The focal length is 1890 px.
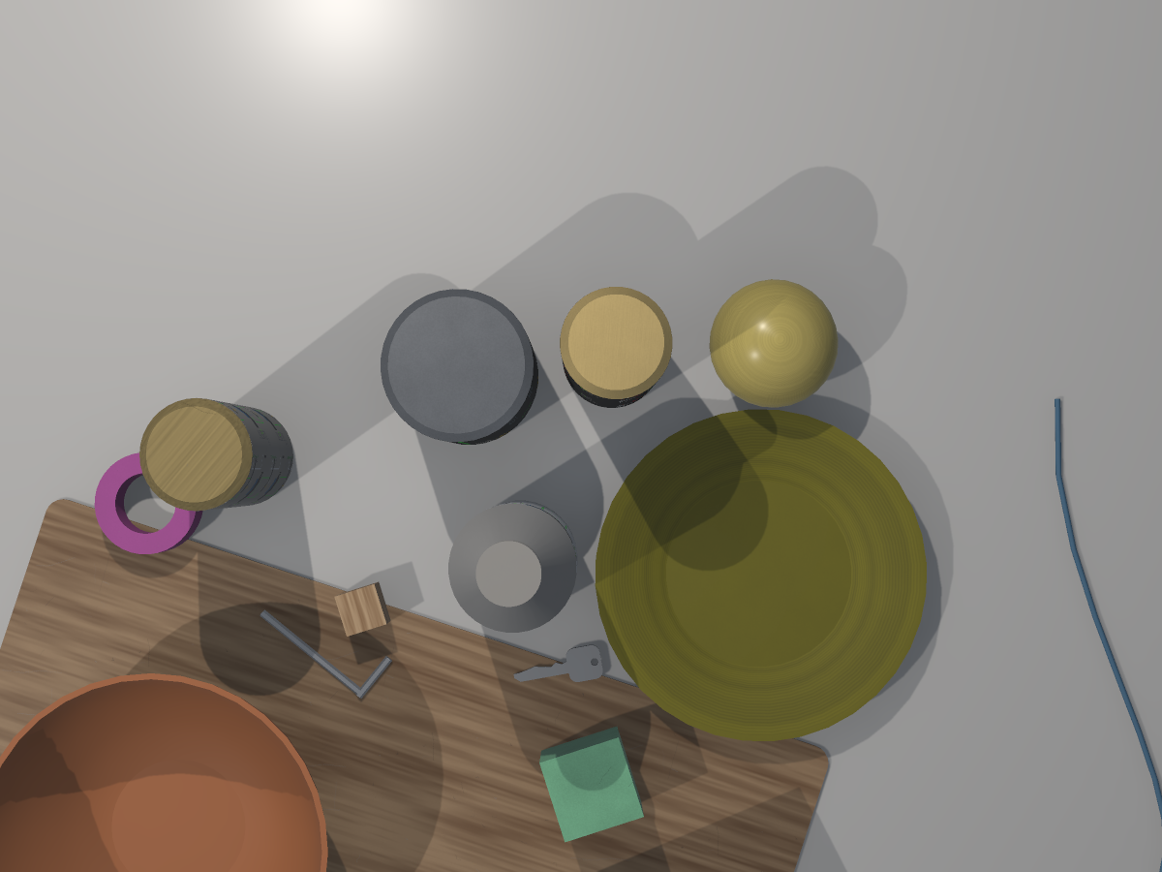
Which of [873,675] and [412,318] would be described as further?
[873,675]

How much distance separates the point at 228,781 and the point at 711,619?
272 mm

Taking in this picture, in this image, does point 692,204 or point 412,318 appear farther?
point 692,204

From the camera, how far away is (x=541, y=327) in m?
1.017

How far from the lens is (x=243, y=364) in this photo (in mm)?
1017

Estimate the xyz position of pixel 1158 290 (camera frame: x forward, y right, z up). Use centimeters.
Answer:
(101.7, 31.1, 7.9)

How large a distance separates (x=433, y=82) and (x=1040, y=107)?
0.328m

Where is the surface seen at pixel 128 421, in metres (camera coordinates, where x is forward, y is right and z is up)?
(1.016, -0.244, 0.008)

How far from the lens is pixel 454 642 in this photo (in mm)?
1012

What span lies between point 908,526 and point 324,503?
0.312 meters

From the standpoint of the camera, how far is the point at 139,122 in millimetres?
1019

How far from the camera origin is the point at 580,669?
3.306ft

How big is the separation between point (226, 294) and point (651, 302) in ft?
0.855

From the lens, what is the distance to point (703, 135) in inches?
40.10

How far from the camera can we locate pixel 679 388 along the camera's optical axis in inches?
40.01

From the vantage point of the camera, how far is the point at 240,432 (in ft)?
2.898
